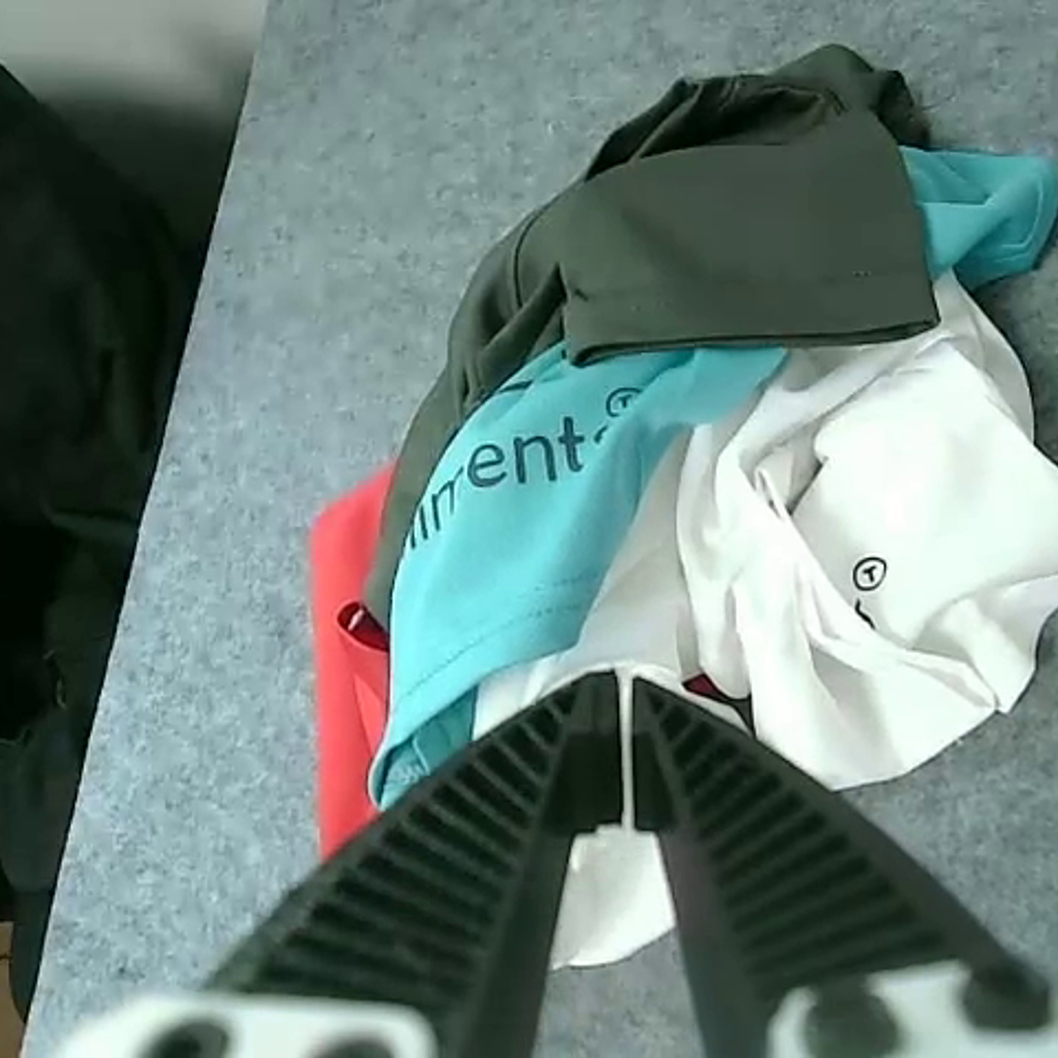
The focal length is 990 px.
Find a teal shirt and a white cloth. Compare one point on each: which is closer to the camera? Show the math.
Teal shirt: at (536, 486), depth ≈ 27.0 cm
White cloth: at (856, 549), depth ≈ 30.3 cm
Comparison: 27.0 < 30.3
Closer to the camera: teal shirt
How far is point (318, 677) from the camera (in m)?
0.370
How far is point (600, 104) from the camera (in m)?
0.428
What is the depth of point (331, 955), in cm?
8.3
